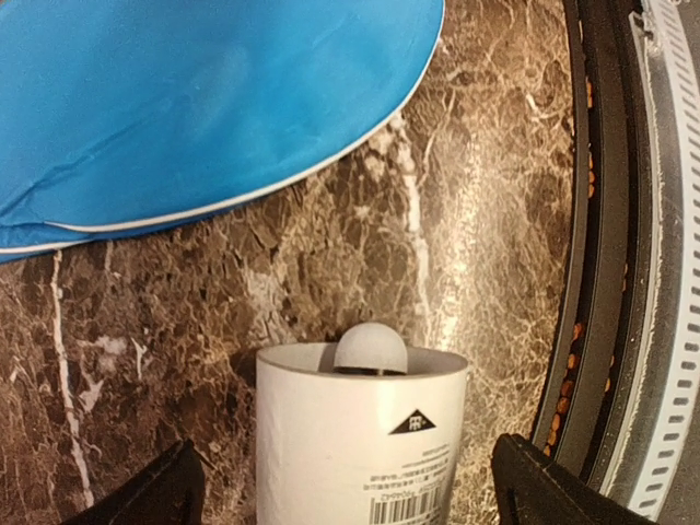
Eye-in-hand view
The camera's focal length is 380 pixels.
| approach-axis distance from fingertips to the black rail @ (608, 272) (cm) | 8 |
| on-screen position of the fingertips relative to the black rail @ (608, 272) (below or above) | below |
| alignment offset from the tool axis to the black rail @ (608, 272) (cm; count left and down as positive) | [-13, -2] |
